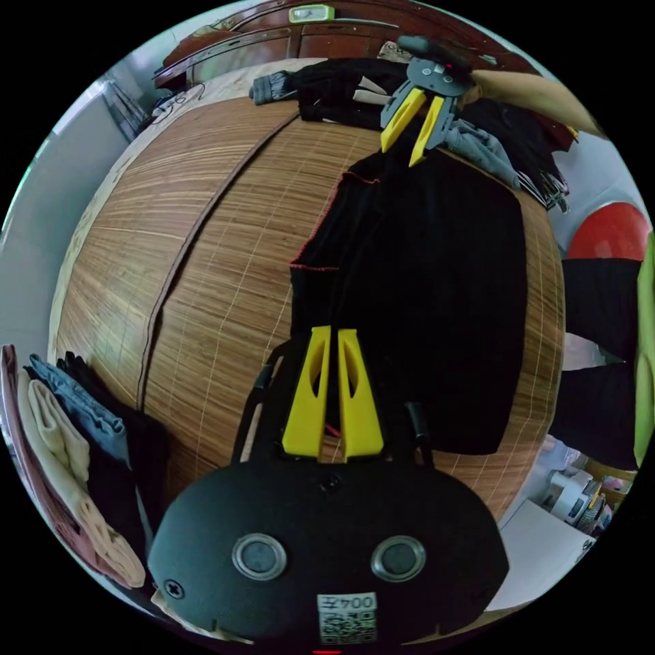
What distance separates the bamboo mat at (206, 258) from the camera? In mm, please. Just the number.
242
Estimate the distance from the camera to point (439, 257). In mm, please. Just the number.
248
which one is more distant point (323, 183) or point (212, 462)
point (323, 183)
Guess how far point (445, 198) is from the lens. In mm, please. Just the number.
243
Has point (351, 177) got more than 600 millimetres of space between it and the camera? Yes or no?
no
What's the z-distance of point (230, 311) from the camera? In mm, please. Just the number.
237
is the camera less than 200 millimetres away from point (284, 205)
Yes or no?
no
